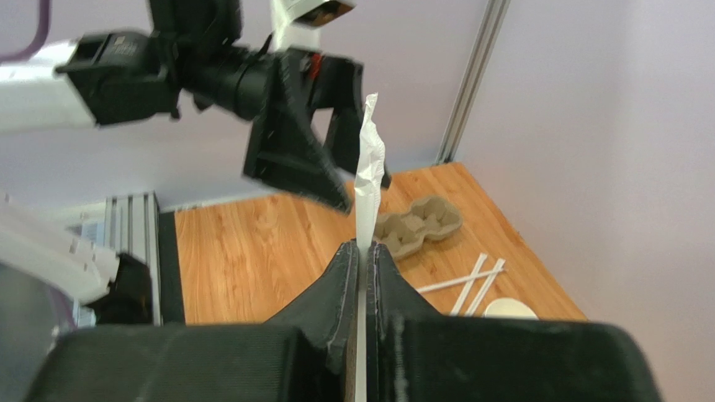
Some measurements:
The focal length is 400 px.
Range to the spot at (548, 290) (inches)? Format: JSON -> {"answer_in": 31.3}
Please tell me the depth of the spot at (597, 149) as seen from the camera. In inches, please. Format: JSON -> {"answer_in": 26.7}
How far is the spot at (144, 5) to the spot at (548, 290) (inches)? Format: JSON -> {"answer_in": 34.7}
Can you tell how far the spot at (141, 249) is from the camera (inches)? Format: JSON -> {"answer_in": 29.8}
